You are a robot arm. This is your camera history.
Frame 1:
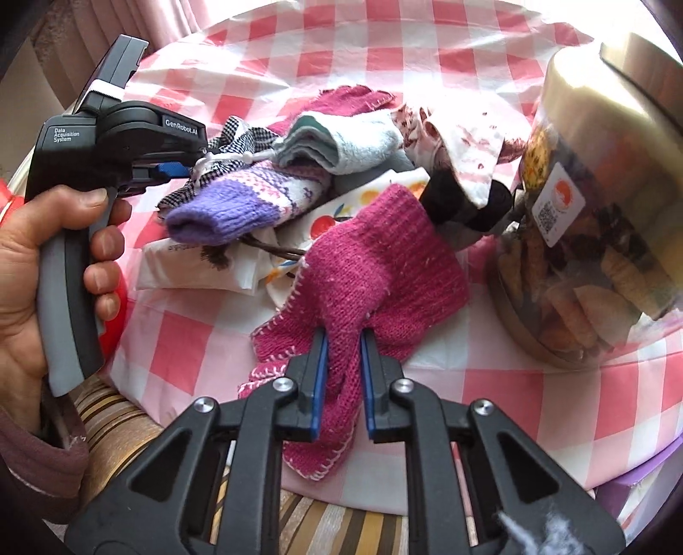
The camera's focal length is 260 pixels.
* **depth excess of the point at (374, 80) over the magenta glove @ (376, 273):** 176 mm
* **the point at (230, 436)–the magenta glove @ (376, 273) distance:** 91 mm
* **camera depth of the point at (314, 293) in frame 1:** 119 mm
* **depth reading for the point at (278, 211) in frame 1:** 138 mm
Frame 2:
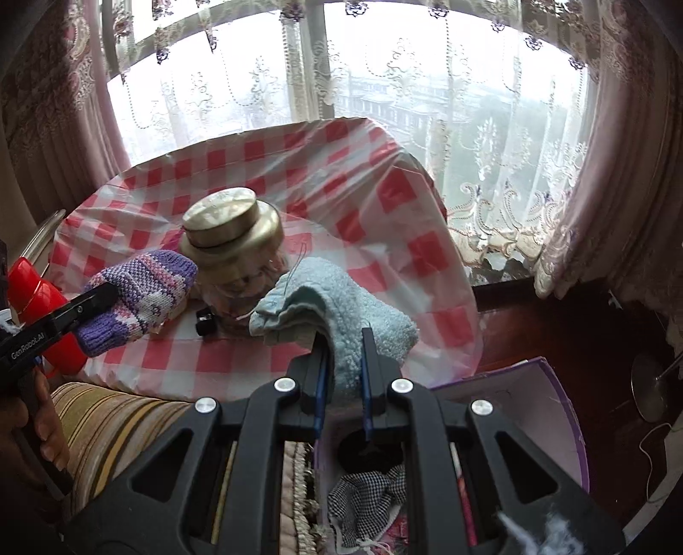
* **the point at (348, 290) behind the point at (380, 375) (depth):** 31 mm
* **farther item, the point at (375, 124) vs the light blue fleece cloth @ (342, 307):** the point at (375, 124)
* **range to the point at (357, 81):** 622 mm
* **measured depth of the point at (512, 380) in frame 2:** 284 mm
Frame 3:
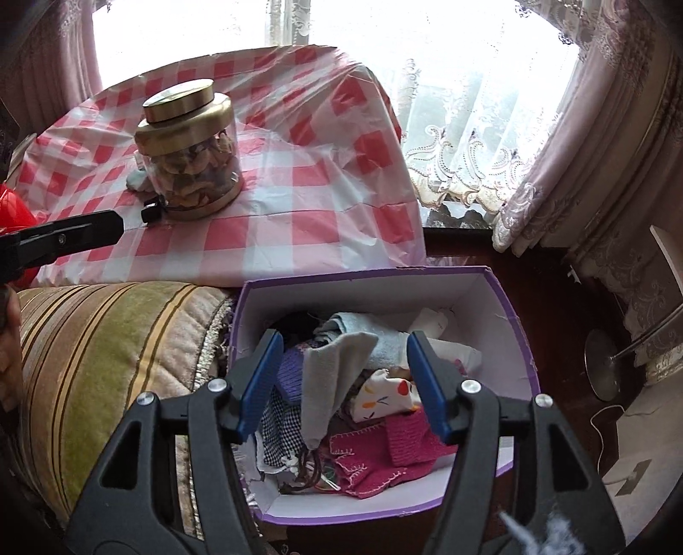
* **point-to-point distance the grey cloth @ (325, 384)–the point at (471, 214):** 1243 mm
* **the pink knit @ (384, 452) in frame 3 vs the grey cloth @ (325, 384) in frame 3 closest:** the grey cloth
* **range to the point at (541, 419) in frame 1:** 96 mm
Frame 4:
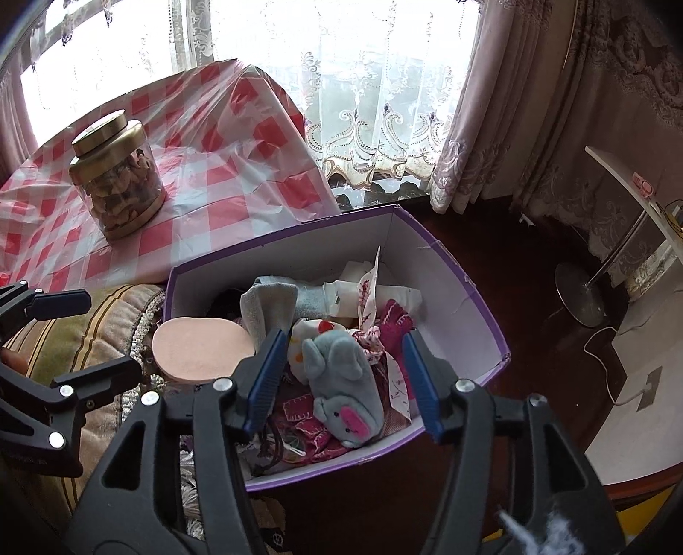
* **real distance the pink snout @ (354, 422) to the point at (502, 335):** 169 mm
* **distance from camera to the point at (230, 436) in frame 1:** 62 mm
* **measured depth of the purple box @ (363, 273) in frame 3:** 282 mm
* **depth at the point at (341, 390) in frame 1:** 106 mm
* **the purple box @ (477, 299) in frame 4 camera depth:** 260 mm
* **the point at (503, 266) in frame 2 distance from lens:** 1127 mm
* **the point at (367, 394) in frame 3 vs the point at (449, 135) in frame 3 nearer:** the point at (367, 394) in frame 3
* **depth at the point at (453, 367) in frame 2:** 290 mm
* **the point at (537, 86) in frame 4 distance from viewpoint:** 709 mm
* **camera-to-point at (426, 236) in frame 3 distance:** 1187 mm
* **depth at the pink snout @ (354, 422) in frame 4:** 211 mm
